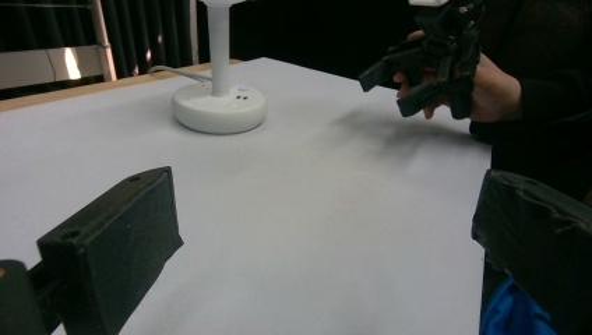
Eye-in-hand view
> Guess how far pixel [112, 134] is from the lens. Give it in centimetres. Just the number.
33.0
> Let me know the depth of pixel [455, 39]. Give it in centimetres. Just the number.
32.1
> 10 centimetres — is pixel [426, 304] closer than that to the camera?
no
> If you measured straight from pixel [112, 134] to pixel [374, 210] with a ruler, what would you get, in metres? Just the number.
0.287
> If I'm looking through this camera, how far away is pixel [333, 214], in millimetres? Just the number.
254
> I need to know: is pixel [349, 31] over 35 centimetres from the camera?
yes
